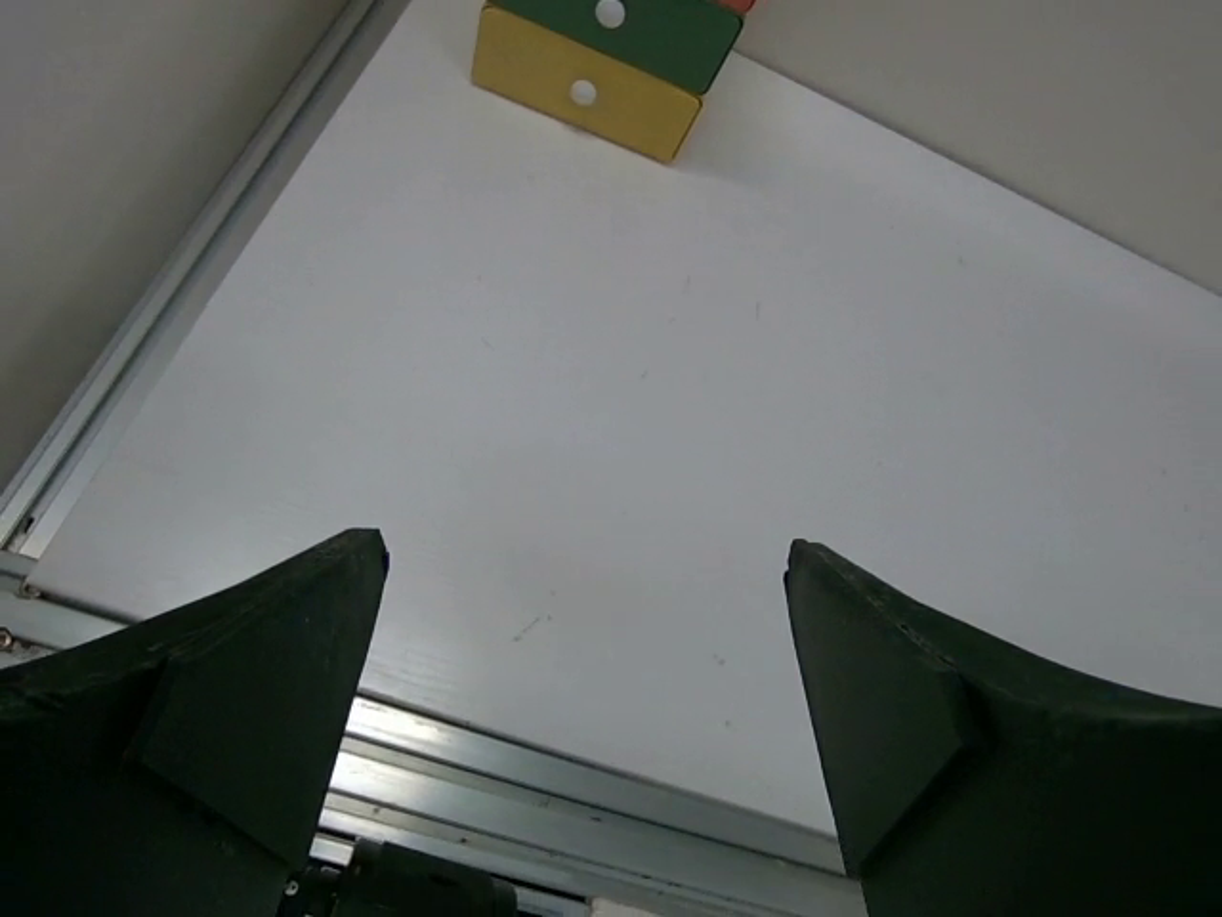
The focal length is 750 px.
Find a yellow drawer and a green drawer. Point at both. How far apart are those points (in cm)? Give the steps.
Yellow drawer: pixel (527, 65), depth ~ 59.7 cm
Green drawer: pixel (676, 39), depth ~ 54.7 cm
Offset across the image ~ 11.5 cm
Depth offset = 59.7 - 54.7 = 5.0 cm
Total distance = sqrt(offset across the image**2 + depth offset**2) = sqrt(11.5**2 + 5.0**2) = 12.5 cm
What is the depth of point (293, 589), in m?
0.11
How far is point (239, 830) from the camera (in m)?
0.09
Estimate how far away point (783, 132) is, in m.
0.73
